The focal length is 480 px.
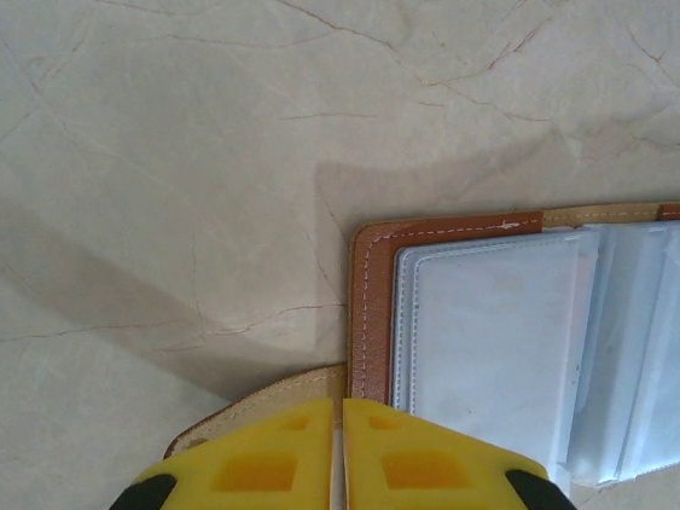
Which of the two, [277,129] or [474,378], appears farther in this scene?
[474,378]

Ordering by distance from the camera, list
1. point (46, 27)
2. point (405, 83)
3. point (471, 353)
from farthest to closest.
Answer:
point (471, 353) → point (405, 83) → point (46, 27)

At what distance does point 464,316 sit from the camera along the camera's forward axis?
13.2 centimetres

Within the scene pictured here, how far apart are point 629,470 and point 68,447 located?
0.181 m

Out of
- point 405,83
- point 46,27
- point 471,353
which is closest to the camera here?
point 46,27

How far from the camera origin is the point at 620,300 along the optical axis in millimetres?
146

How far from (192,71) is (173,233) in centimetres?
3.7

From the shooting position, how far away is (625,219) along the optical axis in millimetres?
147

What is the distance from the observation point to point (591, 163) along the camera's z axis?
0.141 m

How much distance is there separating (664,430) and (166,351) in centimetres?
17.1

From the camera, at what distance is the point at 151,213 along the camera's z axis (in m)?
0.108

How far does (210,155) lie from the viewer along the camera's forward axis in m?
0.108

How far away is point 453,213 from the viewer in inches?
5.19

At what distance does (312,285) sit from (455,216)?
4.3 cm

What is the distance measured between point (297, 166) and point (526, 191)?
0.223ft

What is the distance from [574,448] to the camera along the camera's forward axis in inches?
6.45

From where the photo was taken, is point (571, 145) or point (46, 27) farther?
point (571, 145)

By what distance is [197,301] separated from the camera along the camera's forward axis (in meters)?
0.118

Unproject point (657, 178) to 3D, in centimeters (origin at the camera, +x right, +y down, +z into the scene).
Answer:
(10.2, -2.5, 15.1)

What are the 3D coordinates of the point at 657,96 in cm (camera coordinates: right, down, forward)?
(9.5, -4.8, 14.1)

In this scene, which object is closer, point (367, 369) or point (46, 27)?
point (46, 27)

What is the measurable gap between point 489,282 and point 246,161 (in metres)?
0.072

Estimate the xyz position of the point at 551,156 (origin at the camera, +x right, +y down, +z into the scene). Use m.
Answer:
(0.061, -0.028, 0.136)
